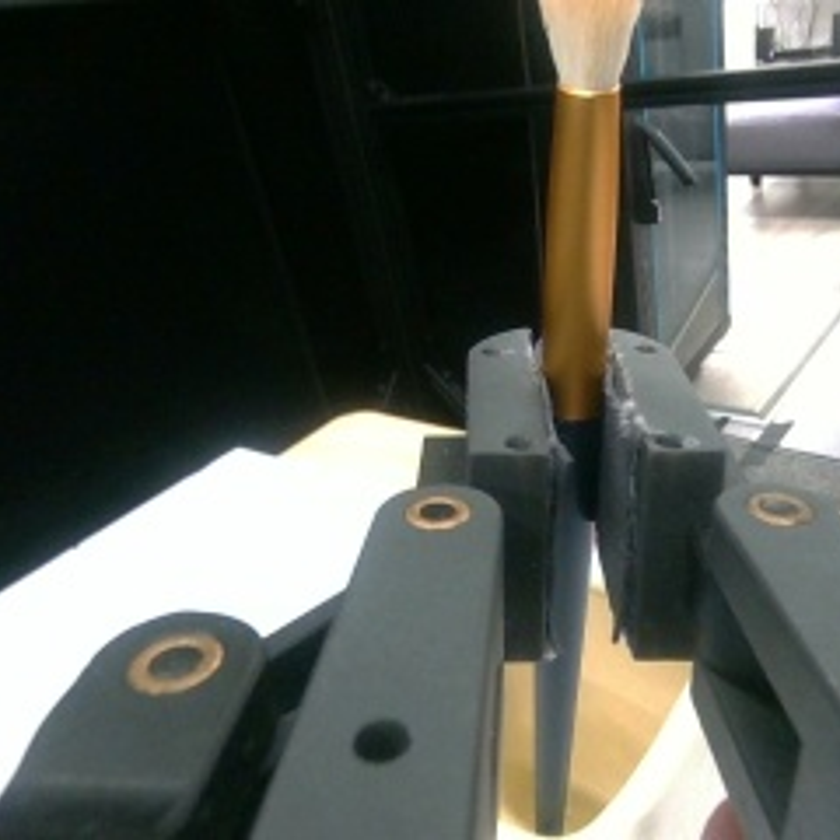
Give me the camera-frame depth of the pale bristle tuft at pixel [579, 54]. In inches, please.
It's about 3.6 in away.
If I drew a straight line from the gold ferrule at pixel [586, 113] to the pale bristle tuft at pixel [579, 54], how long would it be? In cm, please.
Roughly 0.7 cm in a straight line.
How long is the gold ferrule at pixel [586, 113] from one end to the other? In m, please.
I'd say 0.043 m.
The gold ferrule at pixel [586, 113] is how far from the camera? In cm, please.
Somewhere near 9.5 cm.
